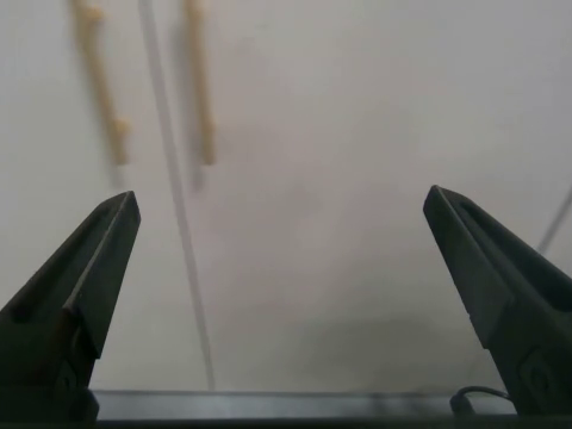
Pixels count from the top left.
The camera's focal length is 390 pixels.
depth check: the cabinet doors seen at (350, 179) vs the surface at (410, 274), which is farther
surface at (410, 274)
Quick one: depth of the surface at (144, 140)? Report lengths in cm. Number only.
34.2
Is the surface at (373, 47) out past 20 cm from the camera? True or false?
True
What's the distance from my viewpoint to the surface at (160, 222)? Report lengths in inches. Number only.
15.9
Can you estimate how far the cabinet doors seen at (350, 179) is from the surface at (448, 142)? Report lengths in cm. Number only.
9.2
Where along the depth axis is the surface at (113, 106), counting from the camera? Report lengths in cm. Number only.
32.1
